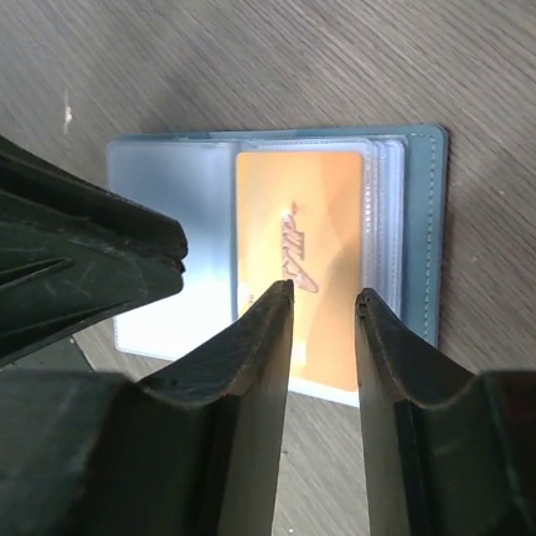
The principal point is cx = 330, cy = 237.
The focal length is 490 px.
What is the position of the orange-tan credit card in mm, measured from the camera along the axes x right, y down, z forward?
(-12, -14, 175)

